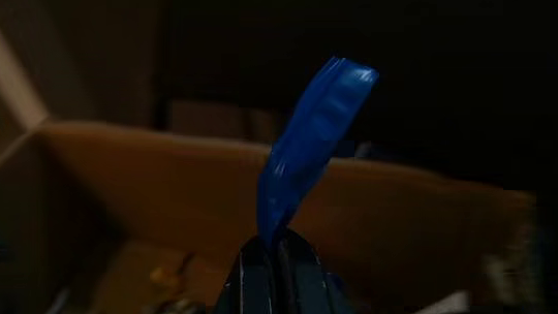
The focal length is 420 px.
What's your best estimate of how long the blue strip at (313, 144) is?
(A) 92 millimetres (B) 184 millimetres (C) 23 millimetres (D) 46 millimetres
D
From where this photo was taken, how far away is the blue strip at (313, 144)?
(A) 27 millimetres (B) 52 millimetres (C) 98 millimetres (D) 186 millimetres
C
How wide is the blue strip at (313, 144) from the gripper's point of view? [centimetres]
1.3 centimetres
